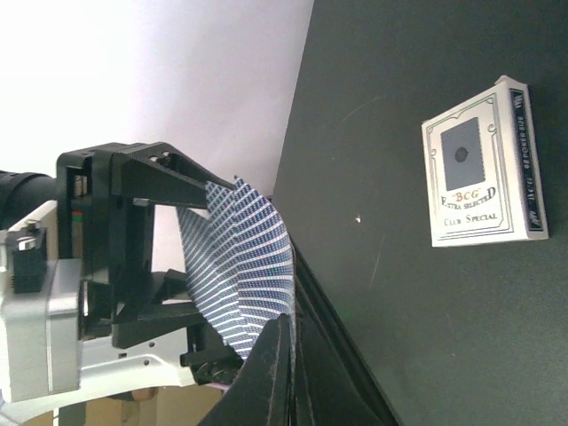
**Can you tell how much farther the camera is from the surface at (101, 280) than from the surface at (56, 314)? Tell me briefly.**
0.056 metres.

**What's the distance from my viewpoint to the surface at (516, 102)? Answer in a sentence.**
I'd say 0.190 metres.

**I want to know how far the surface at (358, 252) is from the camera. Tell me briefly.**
0.354 metres.

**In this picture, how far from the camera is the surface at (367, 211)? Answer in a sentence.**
It's 0.339 metres away.

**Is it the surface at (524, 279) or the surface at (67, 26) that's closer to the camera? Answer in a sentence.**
It looks like the surface at (524, 279) is nearer.

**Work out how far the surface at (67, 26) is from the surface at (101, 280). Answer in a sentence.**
It comes to 0.465 metres.

